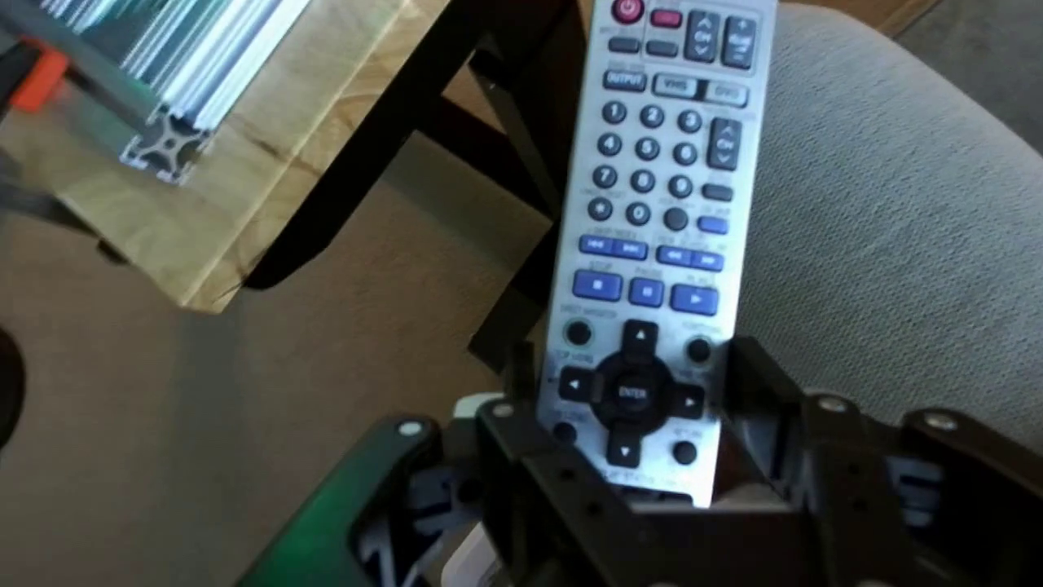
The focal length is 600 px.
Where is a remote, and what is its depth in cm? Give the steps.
Location: (679, 54)
Edges: (562, 229), (743, 254)
Size in pixels = √((743 - 562)² + (254 - 229)²) = 183 px
Actual size ≈ 5.1 cm
Depth = focal length × actual size / size in pixels = 600 × 5.1 / 183 = 16.7 cm
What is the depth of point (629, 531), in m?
0.078
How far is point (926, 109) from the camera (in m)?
0.370
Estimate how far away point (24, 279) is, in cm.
147.4
